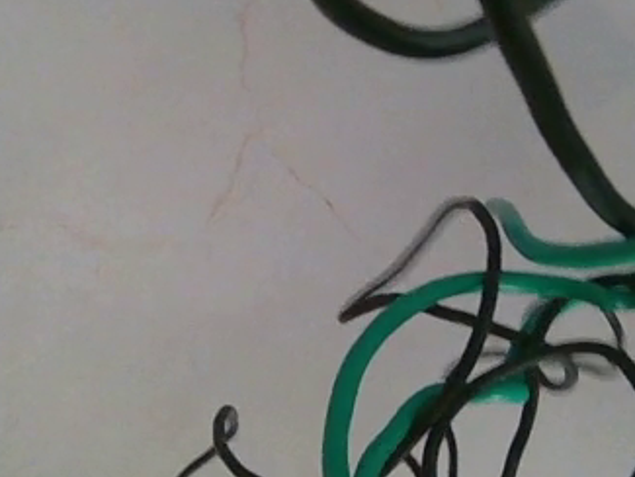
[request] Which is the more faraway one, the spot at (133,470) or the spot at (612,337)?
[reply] the spot at (612,337)
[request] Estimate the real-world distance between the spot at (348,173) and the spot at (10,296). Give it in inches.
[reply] approximately 5 inches
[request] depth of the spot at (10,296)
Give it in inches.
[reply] approximately 8 inches
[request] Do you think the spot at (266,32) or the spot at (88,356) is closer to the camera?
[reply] the spot at (88,356)
